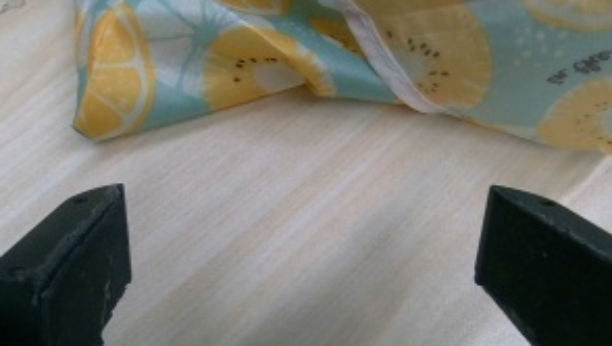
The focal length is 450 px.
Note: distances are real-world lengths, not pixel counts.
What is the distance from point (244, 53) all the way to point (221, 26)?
10mm

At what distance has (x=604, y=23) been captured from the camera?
0.107 m

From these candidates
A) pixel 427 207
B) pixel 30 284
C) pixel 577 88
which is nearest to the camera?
pixel 30 284

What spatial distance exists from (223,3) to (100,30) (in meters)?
0.035

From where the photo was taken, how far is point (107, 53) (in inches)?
4.75

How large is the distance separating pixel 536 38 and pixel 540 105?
2.1cm

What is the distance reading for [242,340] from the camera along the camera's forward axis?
122 mm

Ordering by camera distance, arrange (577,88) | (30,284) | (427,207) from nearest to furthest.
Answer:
(30,284) < (577,88) < (427,207)

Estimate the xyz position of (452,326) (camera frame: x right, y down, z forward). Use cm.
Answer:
(4.1, 4.4, 13.2)

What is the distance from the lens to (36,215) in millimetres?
127

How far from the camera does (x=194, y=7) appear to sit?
0.398 feet

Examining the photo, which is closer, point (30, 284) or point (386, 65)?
point (30, 284)

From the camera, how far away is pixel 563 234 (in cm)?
7.9

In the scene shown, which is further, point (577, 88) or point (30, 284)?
point (577, 88)

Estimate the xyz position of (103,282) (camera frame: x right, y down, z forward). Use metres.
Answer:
(-0.037, 0.020, 0.078)

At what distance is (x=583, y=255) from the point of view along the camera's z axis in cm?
7.4

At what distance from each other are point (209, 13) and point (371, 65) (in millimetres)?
48

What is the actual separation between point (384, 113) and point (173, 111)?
6.9 cm

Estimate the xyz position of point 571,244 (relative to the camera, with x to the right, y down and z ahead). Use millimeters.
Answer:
(43, 12, 77)

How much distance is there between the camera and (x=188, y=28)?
0.123 meters

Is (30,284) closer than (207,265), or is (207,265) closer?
(30,284)

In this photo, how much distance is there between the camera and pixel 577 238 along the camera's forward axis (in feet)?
0.250

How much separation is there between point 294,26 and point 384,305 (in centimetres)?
8.5
